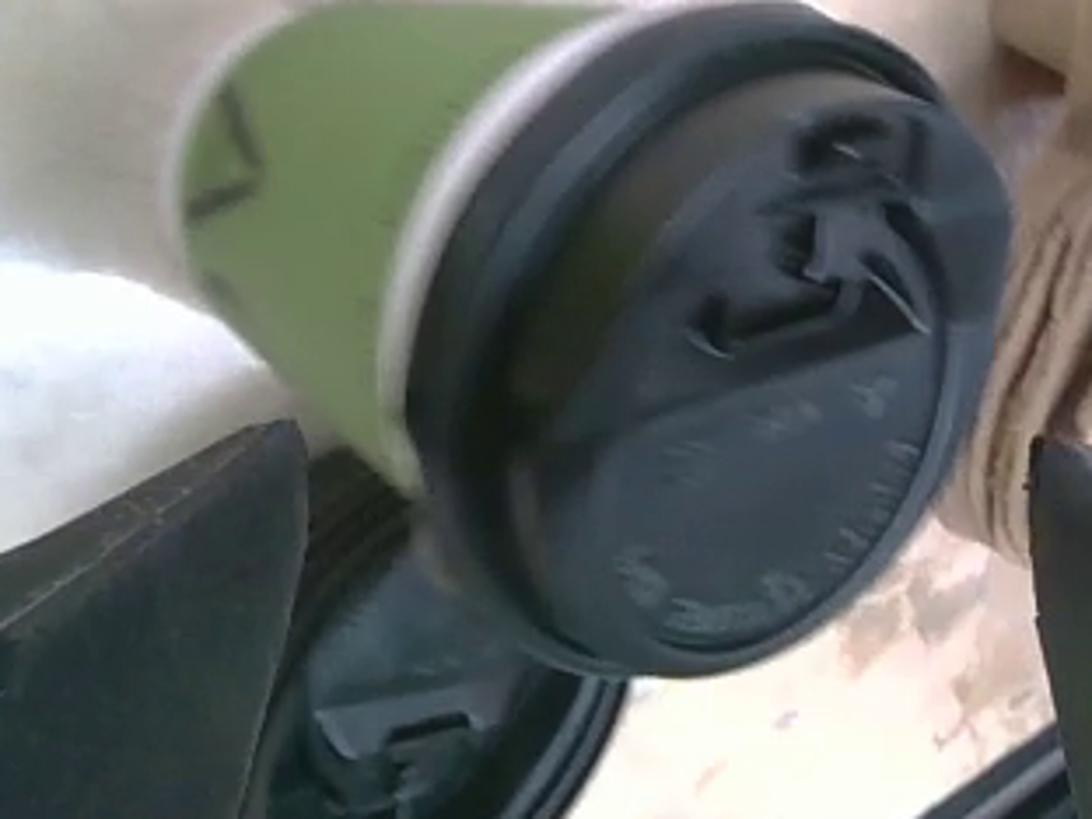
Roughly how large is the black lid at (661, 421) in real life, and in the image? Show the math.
True size ≈ 8.7 cm
Edge pixels: (536, 647), (874, 39)
Apparent size = sqrt((874 - 536)^2 + (647 - 39)^2) = 696 px
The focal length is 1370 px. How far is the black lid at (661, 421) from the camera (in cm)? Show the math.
Distance = focal length * true size / apparent size = 1370 * 8.7 / 696 = 17.1 cm
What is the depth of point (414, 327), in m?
0.158
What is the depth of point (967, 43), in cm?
38.2
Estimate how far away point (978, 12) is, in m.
0.382
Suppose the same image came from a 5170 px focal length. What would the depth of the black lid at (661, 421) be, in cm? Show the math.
Distance = focal length * true size / apparent size = 5170 * 8.7 / 696 = 64.6 cm
